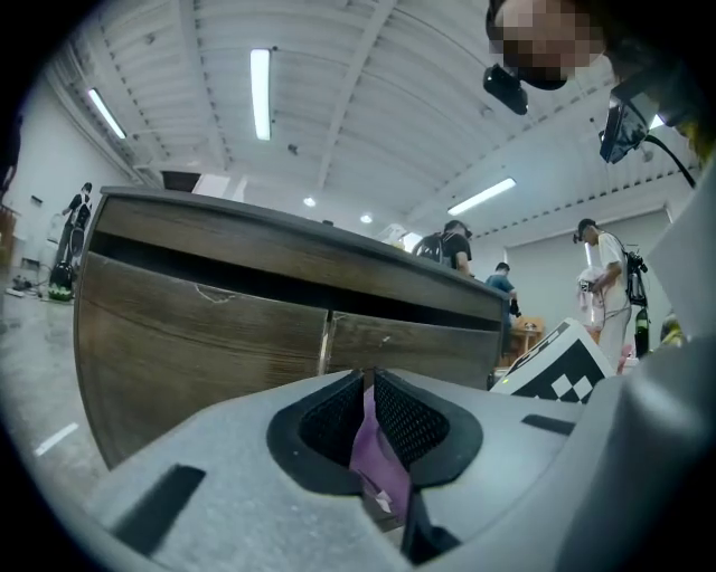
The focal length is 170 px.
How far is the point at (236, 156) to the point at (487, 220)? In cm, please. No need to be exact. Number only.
509

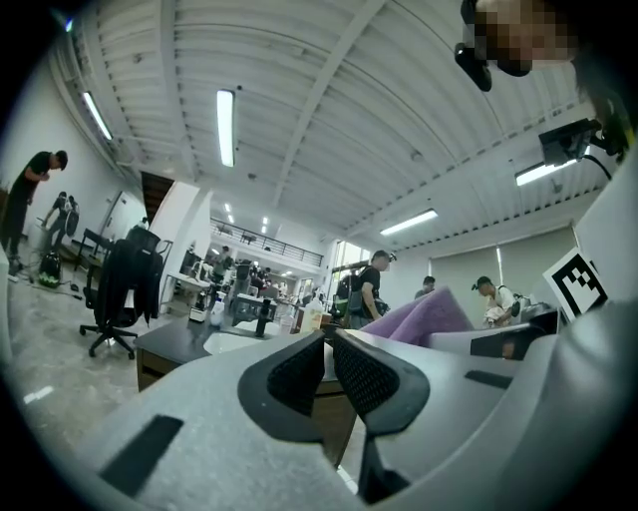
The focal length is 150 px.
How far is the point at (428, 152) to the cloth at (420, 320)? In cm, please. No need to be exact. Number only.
226

